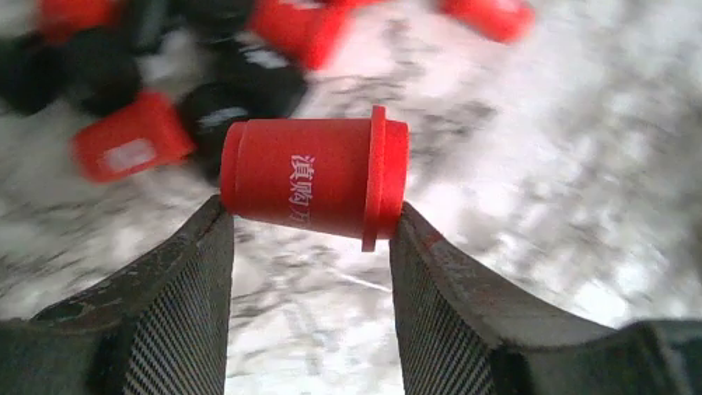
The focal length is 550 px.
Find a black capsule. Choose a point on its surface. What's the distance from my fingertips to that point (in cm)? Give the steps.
Where the fingertips would meet: at (298, 211), depth ~ 15.0 cm
Black capsule: at (255, 72), depth ~ 24.7 cm
Forward = object depth - fingertip depth = 24.7 - 15.0 = 9.7 cm
Right of the fingertips ~ -2.3 cm
Down from the fingertips ~ -5.1 cm
Straight-line distance = sqrt(forward**2 + right**2 + down**2) = sqrt(9.7**2 + (-2.3)**2 + (-5.1)**2) = 11.2 cm
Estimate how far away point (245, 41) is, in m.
0.255
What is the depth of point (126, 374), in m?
0.063
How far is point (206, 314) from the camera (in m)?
0.104
